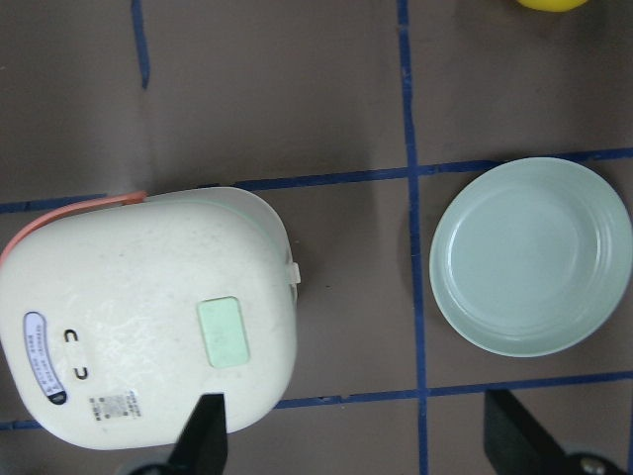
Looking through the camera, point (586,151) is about 17.7 in away.
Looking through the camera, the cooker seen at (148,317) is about 11.1 in away.
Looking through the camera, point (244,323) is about 11.3 in away.
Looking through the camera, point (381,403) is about 19.8 in away.
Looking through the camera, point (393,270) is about 18.6 in away.
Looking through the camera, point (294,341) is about 12.3 in away.
